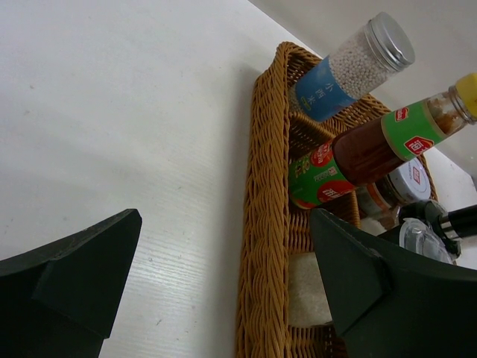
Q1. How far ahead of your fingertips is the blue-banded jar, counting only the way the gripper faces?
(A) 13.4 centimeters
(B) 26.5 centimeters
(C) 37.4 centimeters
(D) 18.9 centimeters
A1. D

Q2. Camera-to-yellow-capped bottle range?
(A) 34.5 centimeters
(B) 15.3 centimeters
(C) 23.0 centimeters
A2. C

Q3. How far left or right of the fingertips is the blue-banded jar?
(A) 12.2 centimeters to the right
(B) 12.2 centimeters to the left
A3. A

